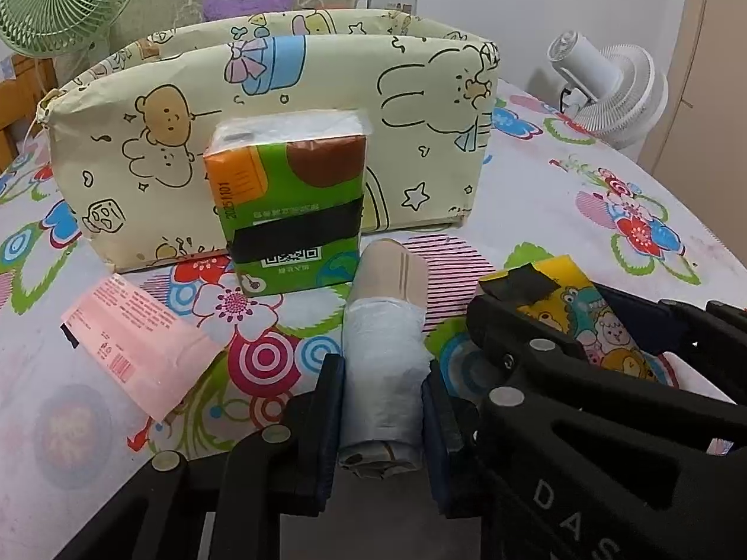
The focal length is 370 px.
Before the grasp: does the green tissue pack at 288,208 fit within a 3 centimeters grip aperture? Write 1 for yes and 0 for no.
0

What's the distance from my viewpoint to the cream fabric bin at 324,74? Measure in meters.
It's about 0.114 meters away.

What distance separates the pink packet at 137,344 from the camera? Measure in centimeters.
The depth is 11.6 centimeters.

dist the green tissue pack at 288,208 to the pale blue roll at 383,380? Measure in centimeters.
About 6.4 centimeters, straight-line.

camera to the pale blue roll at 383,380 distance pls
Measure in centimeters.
It's roughly 10.2 centimeters from the lens.

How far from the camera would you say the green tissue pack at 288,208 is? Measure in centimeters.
It's 11.9 centimeters away.

